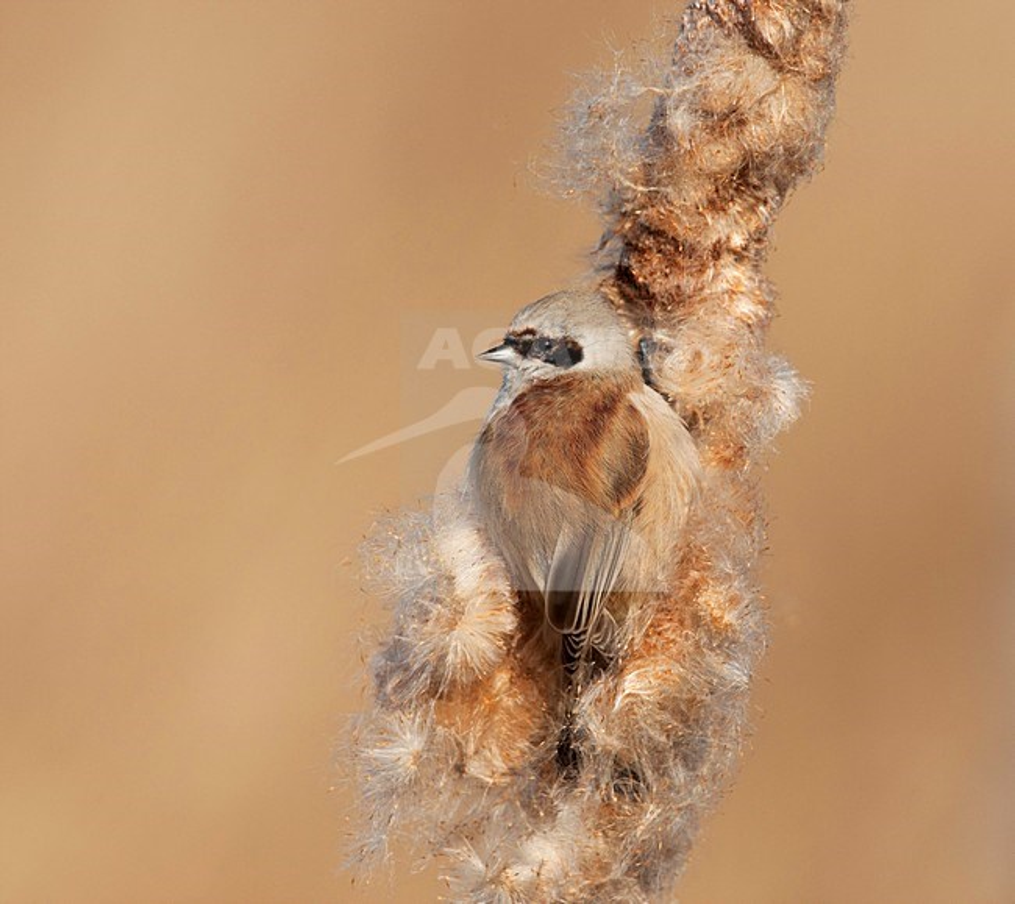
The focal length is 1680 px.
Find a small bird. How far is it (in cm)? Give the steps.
Position in the image: (581, 478)
Opposite edges: (572, 291), (576, 764)
Span in the image = sqrt((576 - 572)^2 + (764 - 291)^2) = 473 px
Real span ≈ 9.7 cm
Distance from the camera = focal length * real span / span in the image = 1680 * 9.7 / 473 = 34.5 cm
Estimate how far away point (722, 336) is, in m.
0.349
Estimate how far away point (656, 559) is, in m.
0.347
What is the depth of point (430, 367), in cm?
38.0
